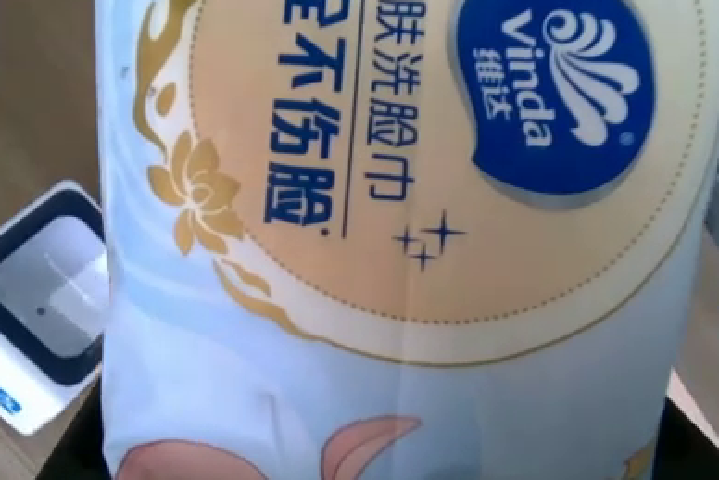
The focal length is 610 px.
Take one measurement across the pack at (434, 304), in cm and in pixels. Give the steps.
Real size ≈ 6.6 cm
Endpoints: (112, 304), (688, 304)
Apparent size = 688 - 112 = 576 px
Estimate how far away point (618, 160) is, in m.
0.06
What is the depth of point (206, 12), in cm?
6.0
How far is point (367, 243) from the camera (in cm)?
6.2
